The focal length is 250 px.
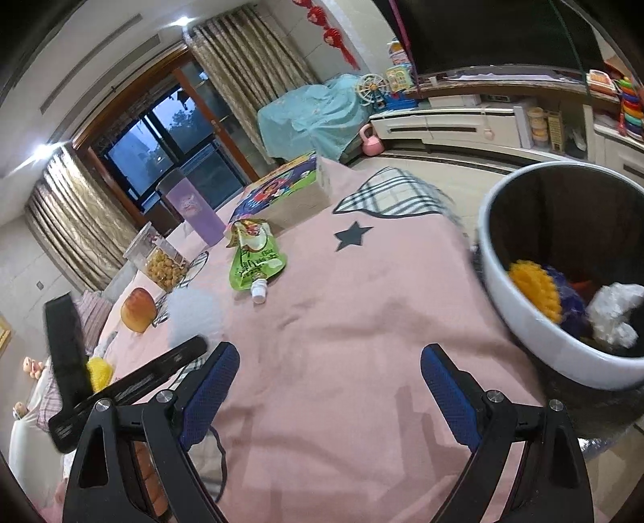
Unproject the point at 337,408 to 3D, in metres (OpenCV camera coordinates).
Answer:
(0.006, 0.085, 0.142)

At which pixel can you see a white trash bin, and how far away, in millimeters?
(523, 318), 95 millimeters

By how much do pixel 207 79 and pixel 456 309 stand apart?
2.951 m

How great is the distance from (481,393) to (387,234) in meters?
0.189

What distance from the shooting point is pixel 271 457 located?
0.439ft

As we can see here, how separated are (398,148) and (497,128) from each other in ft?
2.916

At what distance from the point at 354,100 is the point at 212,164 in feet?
8.887

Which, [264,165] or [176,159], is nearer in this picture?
[264,165]

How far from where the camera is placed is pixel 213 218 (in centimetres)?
49.8

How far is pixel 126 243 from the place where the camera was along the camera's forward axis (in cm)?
192.0

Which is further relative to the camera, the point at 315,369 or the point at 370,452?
the point at 315,369

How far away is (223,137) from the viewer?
7.107 feet

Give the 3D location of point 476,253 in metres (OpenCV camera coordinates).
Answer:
(0.114, -0.017, 0.164)

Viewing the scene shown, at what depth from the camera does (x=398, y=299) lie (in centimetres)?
17.7

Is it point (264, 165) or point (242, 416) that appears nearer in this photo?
point (242, 416)

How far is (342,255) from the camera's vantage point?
252 mm

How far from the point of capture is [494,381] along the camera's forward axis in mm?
102

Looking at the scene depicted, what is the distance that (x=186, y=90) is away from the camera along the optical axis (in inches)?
67.72
